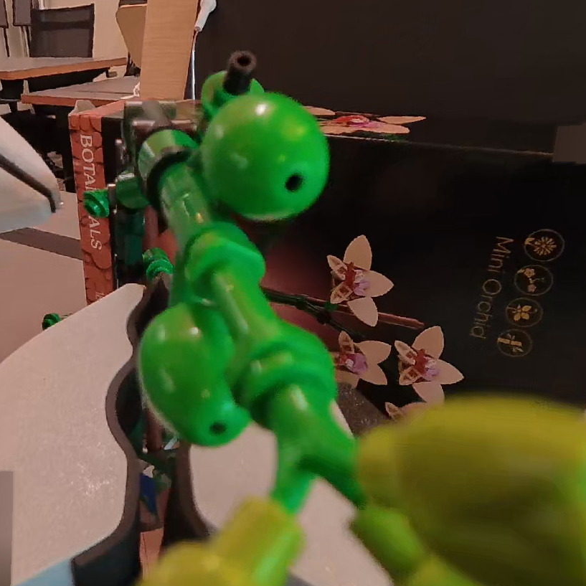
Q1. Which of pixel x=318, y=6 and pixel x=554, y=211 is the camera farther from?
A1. pixel x=318, y=6

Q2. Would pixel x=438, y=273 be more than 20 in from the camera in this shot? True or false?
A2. false

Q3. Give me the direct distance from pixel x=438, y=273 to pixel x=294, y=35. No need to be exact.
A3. 8 in

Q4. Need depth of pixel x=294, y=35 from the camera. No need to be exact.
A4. 15 in

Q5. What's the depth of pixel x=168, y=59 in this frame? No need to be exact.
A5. 16 in

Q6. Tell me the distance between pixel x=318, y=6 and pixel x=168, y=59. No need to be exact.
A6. 4 in

